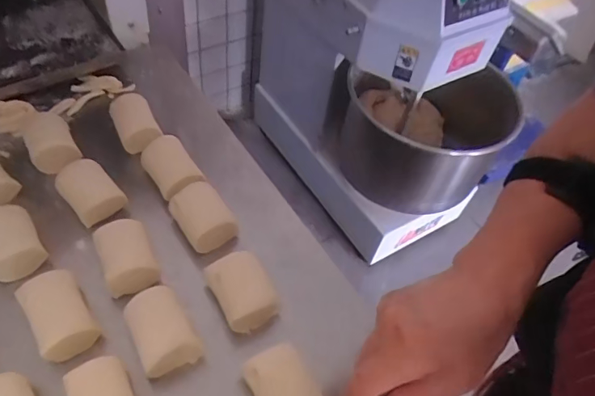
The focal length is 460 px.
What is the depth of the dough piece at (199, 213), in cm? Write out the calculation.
Edge pixels: (183, 187), (222, 245)
True size: about 7.3 cm
Apparent size = sqrt((222 - 183)^2 + (245 - 187)^2) = 70 px
Distance = focal length * true size / apparent size = 460 * 7.3 / 70 = 48.0 cm
